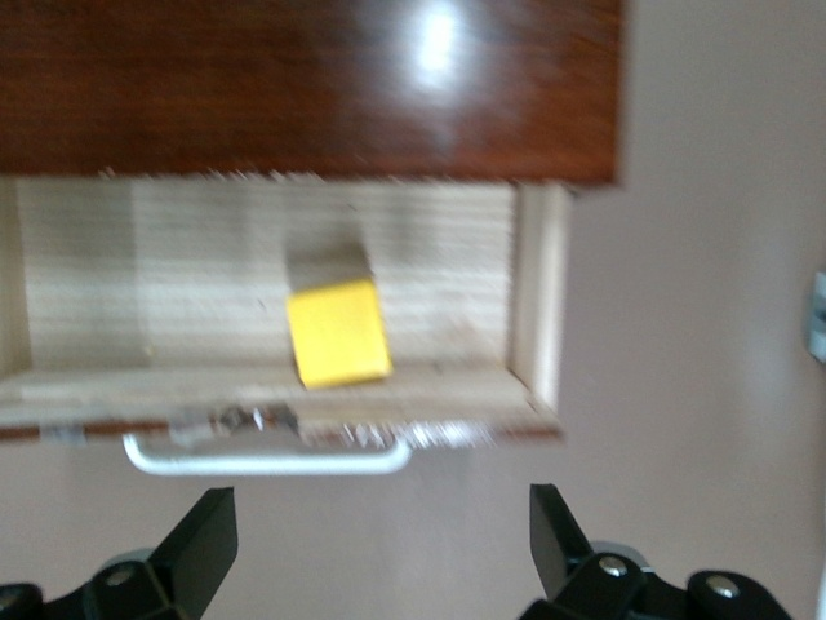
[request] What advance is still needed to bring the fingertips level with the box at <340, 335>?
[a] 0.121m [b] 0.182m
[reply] [a]
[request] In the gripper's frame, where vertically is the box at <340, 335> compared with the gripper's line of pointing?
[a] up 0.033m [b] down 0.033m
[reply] [a]
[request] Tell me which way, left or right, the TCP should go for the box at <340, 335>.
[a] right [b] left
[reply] [b]
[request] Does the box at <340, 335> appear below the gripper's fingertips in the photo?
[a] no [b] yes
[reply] [a]
